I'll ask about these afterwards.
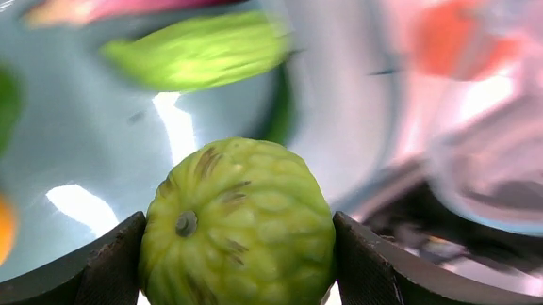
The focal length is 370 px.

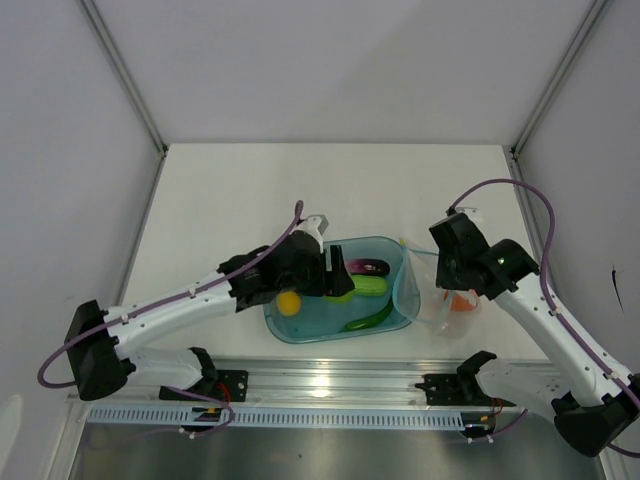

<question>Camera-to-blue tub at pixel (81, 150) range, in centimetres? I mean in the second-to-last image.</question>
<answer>25.8 centimeters</answer>
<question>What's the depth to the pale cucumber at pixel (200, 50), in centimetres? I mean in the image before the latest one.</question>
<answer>24.6 centimeters</answer>
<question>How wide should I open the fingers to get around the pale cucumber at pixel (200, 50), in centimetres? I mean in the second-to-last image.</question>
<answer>4.6 centimeters</answer>
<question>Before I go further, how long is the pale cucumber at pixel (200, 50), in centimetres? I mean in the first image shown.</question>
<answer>12.3 centimeters</answer>
